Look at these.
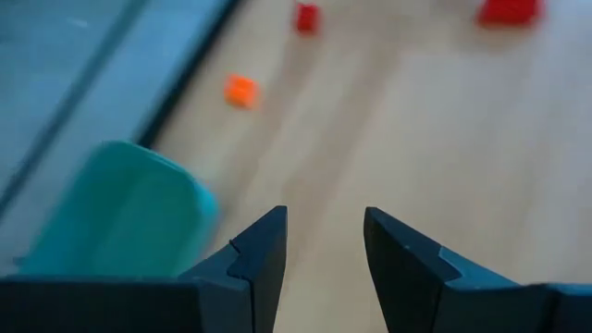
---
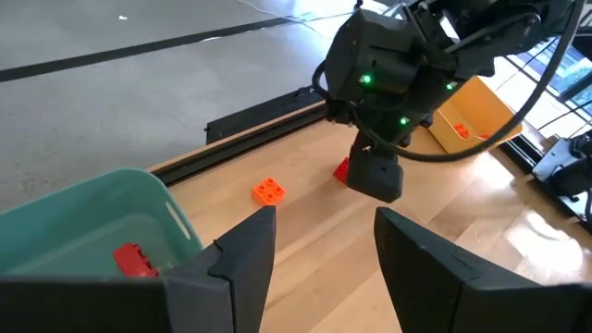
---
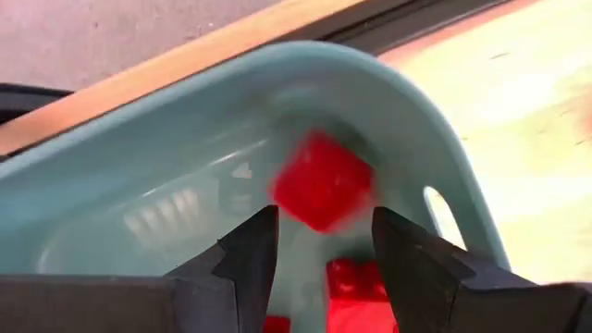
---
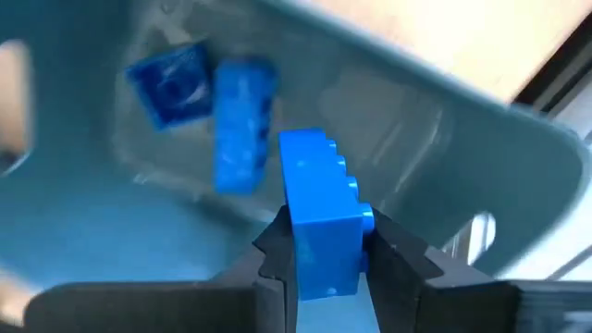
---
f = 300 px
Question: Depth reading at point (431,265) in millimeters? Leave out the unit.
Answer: 65

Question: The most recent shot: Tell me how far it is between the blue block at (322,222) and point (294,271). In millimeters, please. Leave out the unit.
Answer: 14

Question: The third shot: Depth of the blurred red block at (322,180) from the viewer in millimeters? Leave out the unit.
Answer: 134

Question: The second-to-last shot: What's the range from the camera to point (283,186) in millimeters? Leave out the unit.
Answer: 135

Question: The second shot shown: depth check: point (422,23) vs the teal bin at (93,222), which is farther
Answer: teal bin at (93,222)

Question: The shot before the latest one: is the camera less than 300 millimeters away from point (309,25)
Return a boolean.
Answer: True

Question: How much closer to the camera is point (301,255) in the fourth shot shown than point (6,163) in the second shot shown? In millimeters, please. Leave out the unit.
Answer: 1067

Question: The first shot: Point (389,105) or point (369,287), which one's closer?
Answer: point (369,287)

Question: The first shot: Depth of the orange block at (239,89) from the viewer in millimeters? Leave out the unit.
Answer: 386

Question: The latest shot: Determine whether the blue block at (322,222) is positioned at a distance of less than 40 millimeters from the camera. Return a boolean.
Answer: False

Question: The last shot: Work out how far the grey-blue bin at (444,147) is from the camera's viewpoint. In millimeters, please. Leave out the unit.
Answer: 181

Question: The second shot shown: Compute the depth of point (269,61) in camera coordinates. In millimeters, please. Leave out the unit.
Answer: 1968

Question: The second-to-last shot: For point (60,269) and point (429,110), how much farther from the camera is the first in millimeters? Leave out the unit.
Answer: 82

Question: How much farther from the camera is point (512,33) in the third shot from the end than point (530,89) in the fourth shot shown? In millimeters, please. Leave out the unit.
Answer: 48

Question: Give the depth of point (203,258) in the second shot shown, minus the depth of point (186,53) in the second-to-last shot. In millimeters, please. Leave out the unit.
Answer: -83

